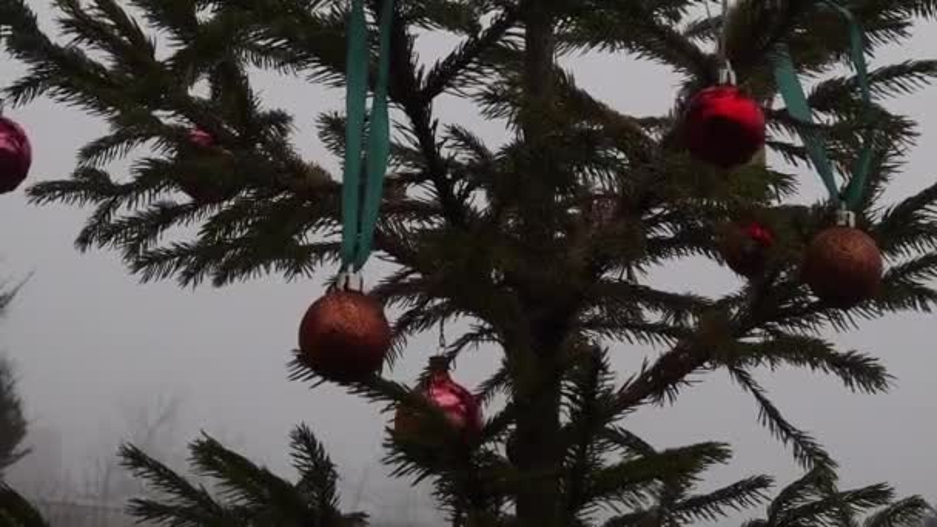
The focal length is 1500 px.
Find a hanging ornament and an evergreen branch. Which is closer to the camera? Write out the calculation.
Hanging ornament: at (344, 335), depth ≈ 93.9 cm
Evergreen branch: at (811, 359), depth ≈ 119.6 cm
Depths: 93.9 < 119.6
Closer to the camera: hanging ornament
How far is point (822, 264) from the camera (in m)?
1.02
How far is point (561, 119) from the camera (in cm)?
108.8
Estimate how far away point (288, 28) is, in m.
1.02
